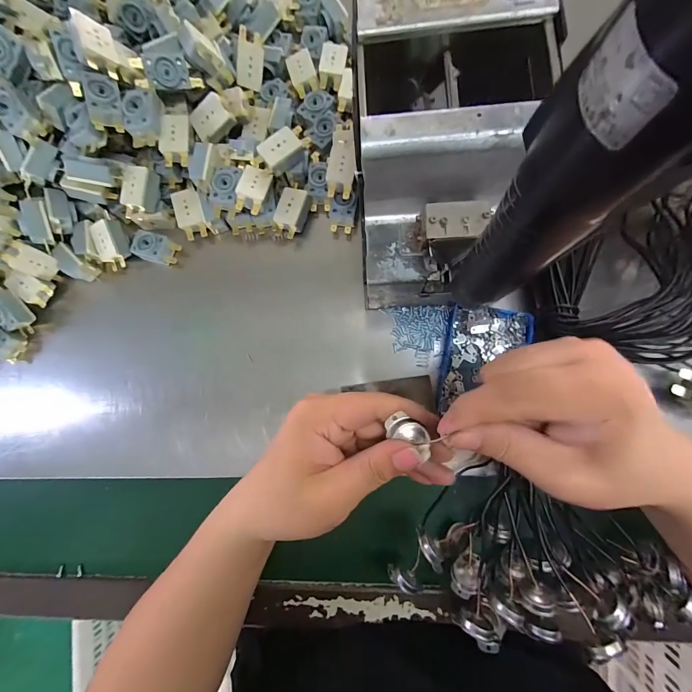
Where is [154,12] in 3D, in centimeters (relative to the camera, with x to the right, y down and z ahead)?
(-18.8, -32.8, 31.4)

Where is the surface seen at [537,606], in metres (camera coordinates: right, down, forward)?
(0.139, 0.189, 0.232)

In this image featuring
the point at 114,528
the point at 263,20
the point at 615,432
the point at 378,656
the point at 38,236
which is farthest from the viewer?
the point at 114,528

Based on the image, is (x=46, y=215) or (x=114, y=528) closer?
(x=46, y=215)

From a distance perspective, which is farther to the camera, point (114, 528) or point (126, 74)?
point (114, 528)

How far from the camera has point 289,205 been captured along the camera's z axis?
0.32 m

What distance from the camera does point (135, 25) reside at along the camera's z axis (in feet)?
1.06

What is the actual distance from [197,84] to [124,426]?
1.274 ft

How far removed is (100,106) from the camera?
283mm

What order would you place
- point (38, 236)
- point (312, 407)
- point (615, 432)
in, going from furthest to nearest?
point (38, 236) → point (312, 407) → point (615, 432)

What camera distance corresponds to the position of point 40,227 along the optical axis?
0.32 meters

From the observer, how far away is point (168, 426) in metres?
0.42

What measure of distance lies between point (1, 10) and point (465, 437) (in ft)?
1.78

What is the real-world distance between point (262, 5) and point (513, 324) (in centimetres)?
42.1

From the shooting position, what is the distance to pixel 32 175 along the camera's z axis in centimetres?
30.6

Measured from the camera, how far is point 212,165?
0.31 m

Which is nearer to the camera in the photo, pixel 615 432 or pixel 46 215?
pixel 615 432

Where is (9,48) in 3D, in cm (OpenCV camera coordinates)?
(-30.8, -27.2, 29.3)

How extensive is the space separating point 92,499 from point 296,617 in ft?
2.16

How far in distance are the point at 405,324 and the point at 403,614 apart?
0.27 m

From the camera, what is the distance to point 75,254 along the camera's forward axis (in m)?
0.33

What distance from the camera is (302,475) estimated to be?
189 millimetres

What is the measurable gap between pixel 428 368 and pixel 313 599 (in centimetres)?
24.5
